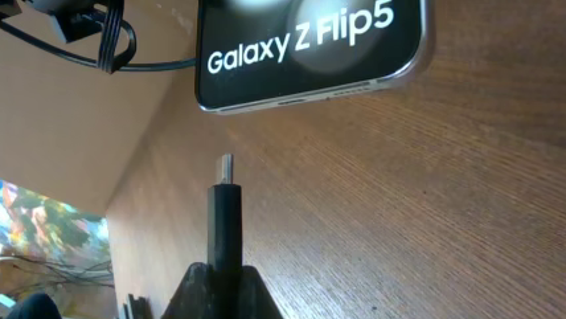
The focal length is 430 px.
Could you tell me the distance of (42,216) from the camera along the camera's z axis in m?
2.19

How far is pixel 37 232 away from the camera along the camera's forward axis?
7.214 ft

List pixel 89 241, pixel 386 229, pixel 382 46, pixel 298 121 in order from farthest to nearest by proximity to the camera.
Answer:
pixel 89 241 → pixel 298 121 → pixel 386 229 → pixel 382 46

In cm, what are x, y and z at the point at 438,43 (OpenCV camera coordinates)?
(10.1, -7.7, 29.1)

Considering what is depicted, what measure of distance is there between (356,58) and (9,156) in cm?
77.0

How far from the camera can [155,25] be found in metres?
0.69

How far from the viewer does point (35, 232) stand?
7.186ft

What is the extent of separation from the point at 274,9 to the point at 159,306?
427 millimetres

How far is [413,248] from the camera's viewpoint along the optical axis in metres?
0.25

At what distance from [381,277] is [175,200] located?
340mm

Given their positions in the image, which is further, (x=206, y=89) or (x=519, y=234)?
(x=519, y=234)

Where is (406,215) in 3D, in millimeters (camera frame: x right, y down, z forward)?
(70, 31, 260)

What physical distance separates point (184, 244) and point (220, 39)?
38.0 cm

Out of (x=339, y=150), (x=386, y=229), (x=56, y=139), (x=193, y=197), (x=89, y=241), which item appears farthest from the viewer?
(x=89, y=241)

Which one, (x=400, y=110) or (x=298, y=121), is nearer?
(x=400, y=110)

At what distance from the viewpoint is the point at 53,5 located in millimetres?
211

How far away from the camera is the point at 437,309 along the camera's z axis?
22.7 centimetres

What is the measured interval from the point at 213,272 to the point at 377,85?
0.172 feet

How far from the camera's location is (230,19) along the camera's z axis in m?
0.12

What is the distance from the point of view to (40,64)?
2.132 feet

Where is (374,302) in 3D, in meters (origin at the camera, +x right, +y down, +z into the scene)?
(0.051, 0.080, 0.256)

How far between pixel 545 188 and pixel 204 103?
0.17 meters

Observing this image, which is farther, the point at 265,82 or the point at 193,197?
the point at 193,197
